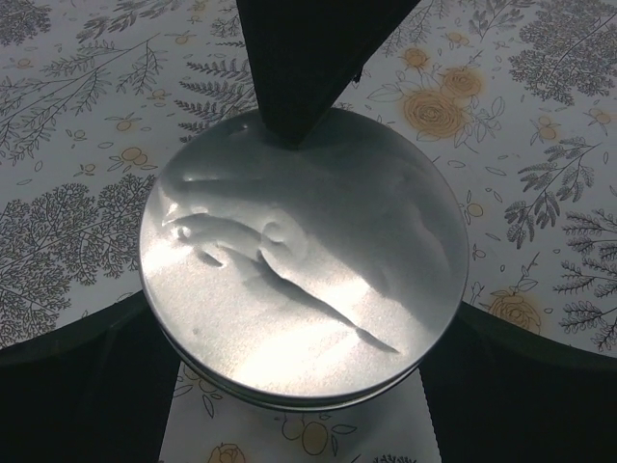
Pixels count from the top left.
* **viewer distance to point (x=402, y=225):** 4 in
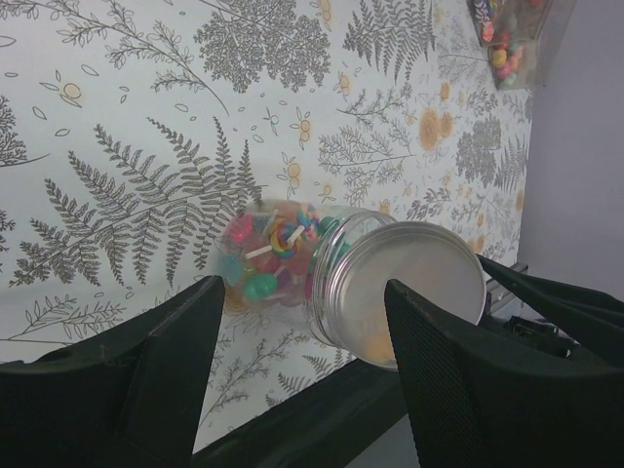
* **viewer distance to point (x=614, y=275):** 26 in
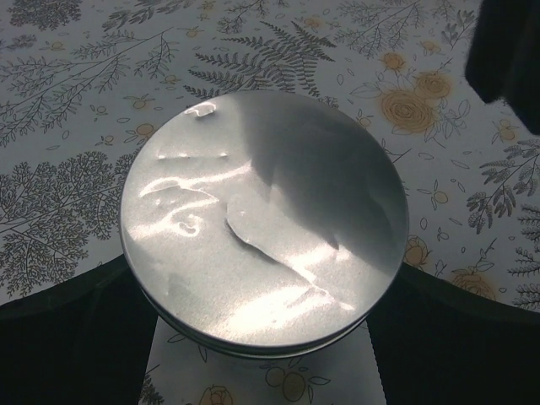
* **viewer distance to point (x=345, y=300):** 3 in
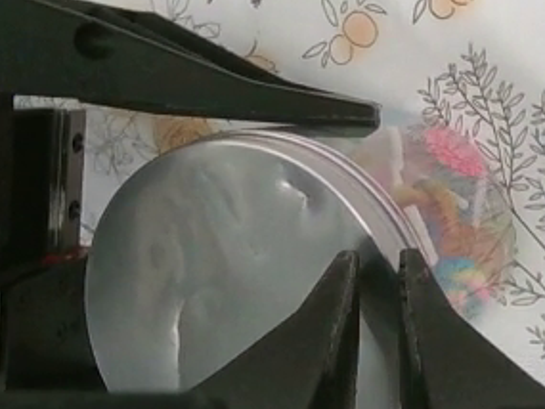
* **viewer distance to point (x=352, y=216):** 6 in
